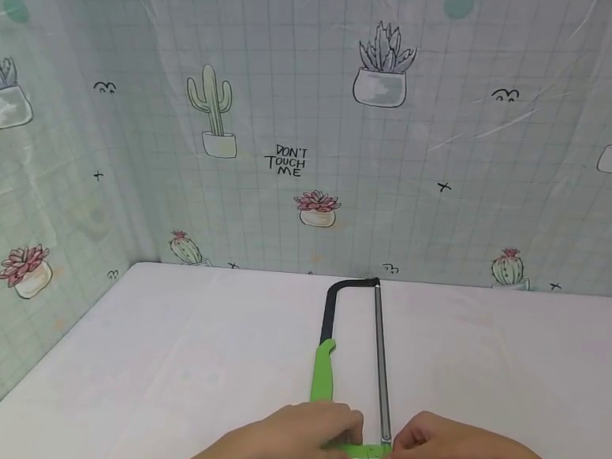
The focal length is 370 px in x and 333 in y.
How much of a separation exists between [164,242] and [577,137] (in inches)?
29.84

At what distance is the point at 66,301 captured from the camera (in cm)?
61.9

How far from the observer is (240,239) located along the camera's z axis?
2.426ft

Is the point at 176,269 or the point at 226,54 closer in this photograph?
the point at 226,54

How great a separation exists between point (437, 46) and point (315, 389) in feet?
1.805

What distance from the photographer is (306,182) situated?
0.647 metres

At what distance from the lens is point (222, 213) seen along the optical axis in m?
0.708

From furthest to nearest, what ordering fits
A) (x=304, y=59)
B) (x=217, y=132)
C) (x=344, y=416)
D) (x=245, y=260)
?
(x=245, y=260) → (x=217, y=132) → (x=304, y=59) → (x=344, y=416)

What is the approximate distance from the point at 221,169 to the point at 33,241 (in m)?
0.297

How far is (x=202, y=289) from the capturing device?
0.728m

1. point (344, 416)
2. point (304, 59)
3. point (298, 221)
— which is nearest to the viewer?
point (344, 416)

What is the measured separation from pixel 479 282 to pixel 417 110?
39.0 cm

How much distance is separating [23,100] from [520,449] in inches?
29.89

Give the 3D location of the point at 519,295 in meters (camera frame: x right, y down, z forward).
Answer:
(0.405, 0.138, 0.690)

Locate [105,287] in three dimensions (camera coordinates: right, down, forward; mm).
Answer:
(-382, 122, 725)

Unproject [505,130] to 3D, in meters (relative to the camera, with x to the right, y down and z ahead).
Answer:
(0.303, -0.167, 0.548)

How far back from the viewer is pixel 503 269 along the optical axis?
68.6cm

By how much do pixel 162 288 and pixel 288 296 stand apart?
0.248 m

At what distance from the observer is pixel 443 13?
47.1 centimetres

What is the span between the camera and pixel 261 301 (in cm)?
69.2

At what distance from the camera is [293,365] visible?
559 mm

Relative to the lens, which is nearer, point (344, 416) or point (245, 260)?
point (344, 416)

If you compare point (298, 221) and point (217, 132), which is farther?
point (298, 221)
